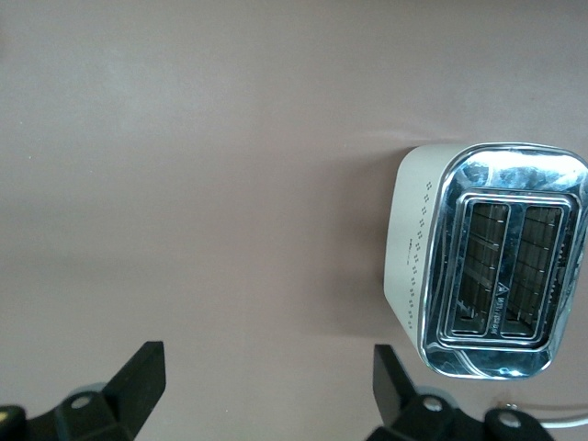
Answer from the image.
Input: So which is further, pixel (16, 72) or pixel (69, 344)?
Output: pixel (69, 344)
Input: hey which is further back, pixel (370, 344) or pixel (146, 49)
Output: pixel (370, 344)
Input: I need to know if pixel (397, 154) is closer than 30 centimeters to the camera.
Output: No
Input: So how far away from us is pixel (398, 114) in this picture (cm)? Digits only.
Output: 49.2
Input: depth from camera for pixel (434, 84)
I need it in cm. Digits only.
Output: 48.4
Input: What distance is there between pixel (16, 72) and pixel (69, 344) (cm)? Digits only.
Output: 40.9
